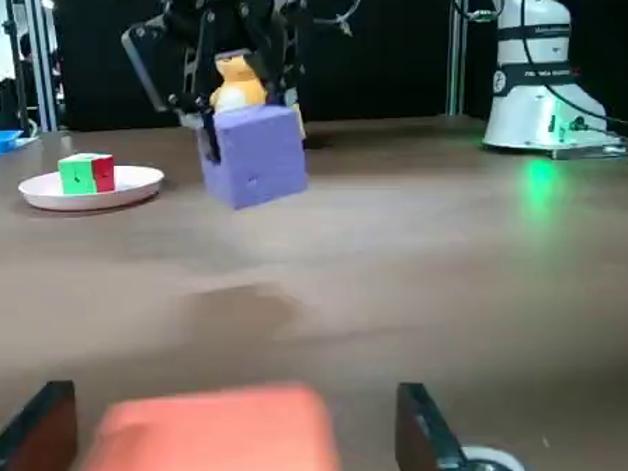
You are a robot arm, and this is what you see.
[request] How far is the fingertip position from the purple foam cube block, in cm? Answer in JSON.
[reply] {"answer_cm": 20.4}
